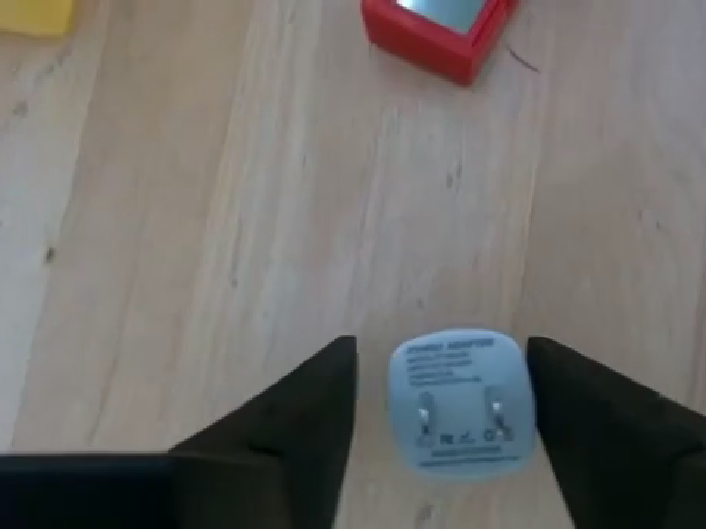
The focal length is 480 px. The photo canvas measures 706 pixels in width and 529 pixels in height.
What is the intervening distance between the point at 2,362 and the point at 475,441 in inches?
5.56

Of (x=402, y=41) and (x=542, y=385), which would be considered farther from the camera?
(x=402, y=41)

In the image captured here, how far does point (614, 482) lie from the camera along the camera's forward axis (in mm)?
67

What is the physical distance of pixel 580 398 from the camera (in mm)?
77

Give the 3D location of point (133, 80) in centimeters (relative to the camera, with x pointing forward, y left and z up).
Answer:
(15.3, 6.7, 5.7)

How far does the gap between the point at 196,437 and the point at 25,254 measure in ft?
0.396

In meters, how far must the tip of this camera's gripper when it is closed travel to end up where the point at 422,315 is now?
0.022

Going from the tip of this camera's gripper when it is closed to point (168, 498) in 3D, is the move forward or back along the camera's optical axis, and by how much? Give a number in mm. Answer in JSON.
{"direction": "back", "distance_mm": 70}

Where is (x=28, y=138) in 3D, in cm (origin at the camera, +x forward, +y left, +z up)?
(15.8, 10.1, 3.9)

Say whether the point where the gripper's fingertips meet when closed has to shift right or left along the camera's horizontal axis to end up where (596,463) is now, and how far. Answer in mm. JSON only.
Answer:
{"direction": "right", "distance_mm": 19}

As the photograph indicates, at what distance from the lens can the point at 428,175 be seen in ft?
0.436

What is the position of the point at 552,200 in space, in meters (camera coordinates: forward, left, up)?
(0.126, -0.054, 0.018)

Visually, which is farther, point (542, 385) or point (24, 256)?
point (24, 256)

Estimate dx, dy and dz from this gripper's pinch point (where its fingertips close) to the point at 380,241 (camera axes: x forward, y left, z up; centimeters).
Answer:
(2.5, 1.2, 2.7)

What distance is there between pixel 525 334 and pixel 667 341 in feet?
0.119

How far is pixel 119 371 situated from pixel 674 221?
0.160 meters

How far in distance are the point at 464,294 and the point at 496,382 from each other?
0.038m

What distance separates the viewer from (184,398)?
13.9 cm

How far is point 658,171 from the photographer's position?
4.78 inches

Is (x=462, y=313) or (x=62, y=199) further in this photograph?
(x=62, y=199)

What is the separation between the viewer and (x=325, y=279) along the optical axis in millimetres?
135

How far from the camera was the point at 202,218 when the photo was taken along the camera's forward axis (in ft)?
0.472

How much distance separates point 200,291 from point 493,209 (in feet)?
0.283

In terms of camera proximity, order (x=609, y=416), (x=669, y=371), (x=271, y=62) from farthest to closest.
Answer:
(x=271, y=62) → (x=669, y=371) → (x=609, y=416)

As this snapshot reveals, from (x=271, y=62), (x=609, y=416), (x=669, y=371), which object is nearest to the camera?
(x=609, y=416)

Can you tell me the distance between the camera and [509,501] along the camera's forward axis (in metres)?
0.119

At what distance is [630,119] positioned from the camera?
0.124 m
